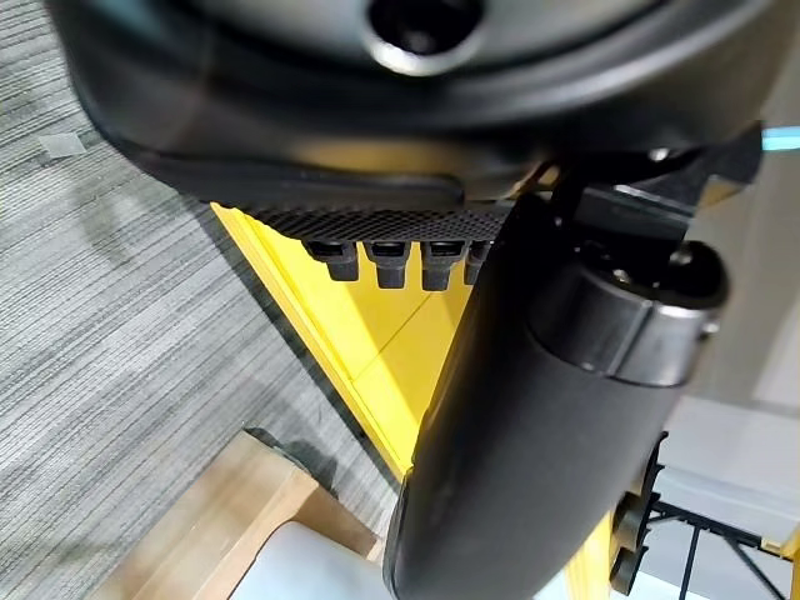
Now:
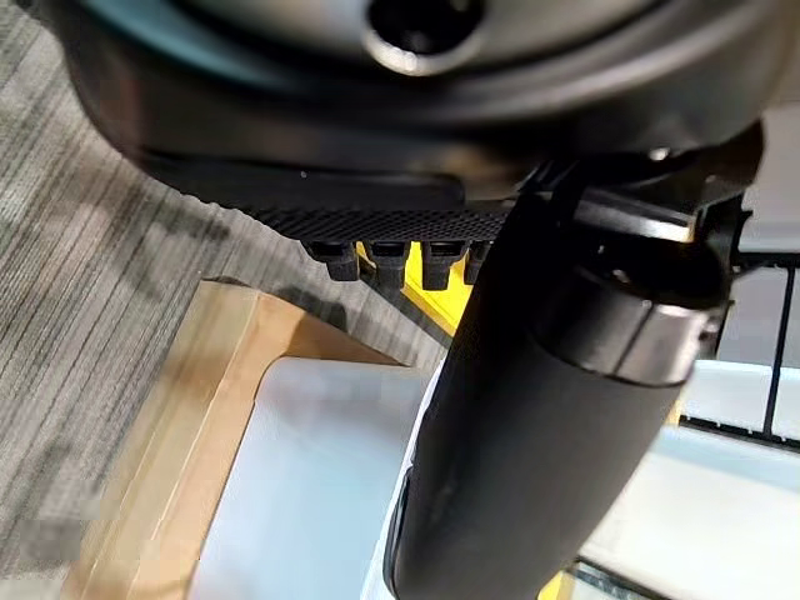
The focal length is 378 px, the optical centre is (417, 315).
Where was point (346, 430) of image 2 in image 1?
out of view
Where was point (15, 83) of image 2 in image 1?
[190, 288]
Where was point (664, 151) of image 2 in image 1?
on the gripper
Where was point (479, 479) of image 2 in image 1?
on the gripper
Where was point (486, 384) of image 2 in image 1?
on the gripper
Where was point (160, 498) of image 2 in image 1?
out of view
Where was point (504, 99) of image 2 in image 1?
on the gripper
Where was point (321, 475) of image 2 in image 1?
out of view
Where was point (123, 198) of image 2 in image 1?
[220, 365]
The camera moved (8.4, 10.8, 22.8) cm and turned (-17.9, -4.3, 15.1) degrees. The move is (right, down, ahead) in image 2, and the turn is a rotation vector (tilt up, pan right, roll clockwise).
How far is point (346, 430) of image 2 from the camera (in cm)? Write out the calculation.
In image 1: out of view, so can't triangulate
Estimated depth ≈ 34.1 cm
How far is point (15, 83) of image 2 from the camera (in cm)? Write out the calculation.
In image 1: (190, 288)
Lens distortion: too large to triangulate
Estimated depth ≈ 40.0 cm
